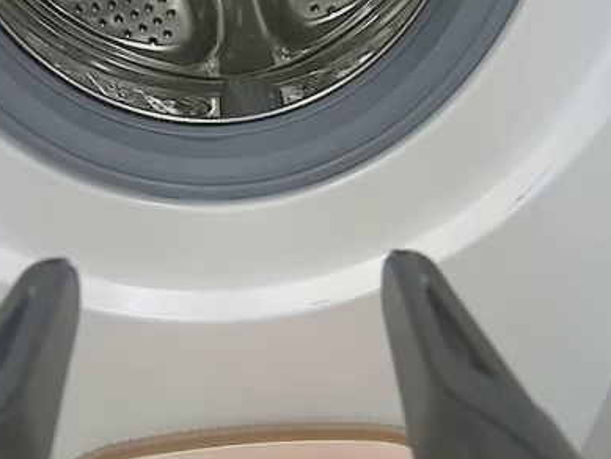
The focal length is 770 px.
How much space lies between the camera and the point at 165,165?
0.453 metres

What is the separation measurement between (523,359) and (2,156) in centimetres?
35.0

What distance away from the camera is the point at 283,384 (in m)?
0.538

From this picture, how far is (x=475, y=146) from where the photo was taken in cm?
45.1

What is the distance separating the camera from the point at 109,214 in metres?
0.464

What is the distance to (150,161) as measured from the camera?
1.479ft

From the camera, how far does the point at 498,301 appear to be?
493mm

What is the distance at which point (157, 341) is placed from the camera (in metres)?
0.522

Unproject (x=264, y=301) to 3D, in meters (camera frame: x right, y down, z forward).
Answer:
(-0.026, 0.046, 0.495)

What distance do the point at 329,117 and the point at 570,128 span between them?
136mm

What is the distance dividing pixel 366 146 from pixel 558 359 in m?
0.193

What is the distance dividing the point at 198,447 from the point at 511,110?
295mm

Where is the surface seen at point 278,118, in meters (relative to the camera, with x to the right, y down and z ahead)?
(-0.016, -0.066, 0.449)

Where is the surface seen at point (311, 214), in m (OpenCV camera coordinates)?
(0.004, -0.010, 0.476)

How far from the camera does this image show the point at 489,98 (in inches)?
17.11

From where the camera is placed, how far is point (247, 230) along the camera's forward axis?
0.480 meters
